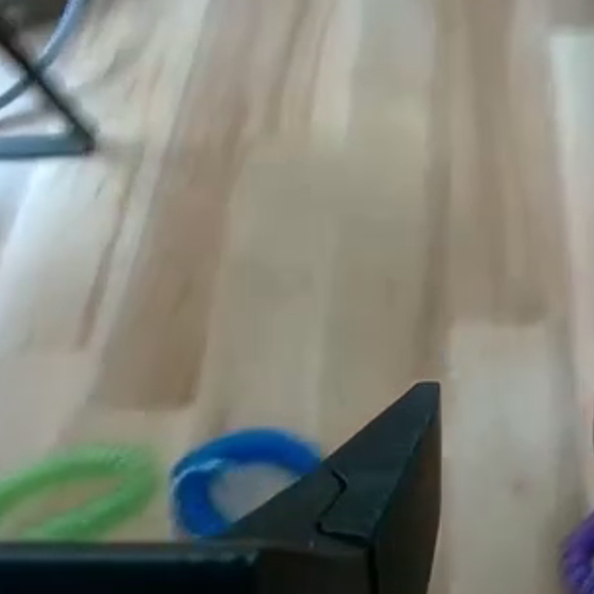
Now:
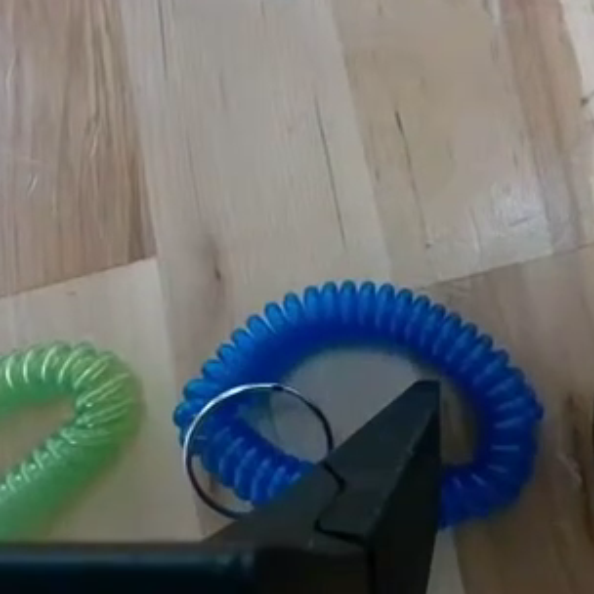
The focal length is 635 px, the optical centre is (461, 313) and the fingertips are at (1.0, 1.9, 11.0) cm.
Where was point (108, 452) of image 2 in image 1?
[130, 511]
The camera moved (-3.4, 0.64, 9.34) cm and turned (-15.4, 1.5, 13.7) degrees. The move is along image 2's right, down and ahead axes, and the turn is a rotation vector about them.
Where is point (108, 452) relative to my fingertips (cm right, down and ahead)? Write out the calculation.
In image 1: (130, 511)
Lens distortion: small
With the camera's turn undone = (130, 511) rotated by (15.4, -1.5, -13.7) degrees = (164, 407)
Shift in x = 164 - 108 = 56 px
Pixels from centre = 164 - 461 = -297 px
Depth = (focal length × move right - pixels from centre × move ahead) / shift = (635 × (-3.4) - (-297) × 9.34) / 56 = (-2159 - (-2773.98)) / 56 = 614.98 / 56 = 11.0 cm
Right of the camera = (x - centre x) × depth / focal length = (108 - 461) × 11.0 / 635 = -6.1 cm
Down from the camera = (y - centre y) × depth / focal length = (452 - 313) × 11.0 / 635 = 2.4 cm
From the fingertips = (right, down, depth) - fingertips = (-6.1, 2.4, 11.0) - (1.0, 1.9, 11.0) = (-7.1, 0.5, 0.0) cm
Between the fingers? no
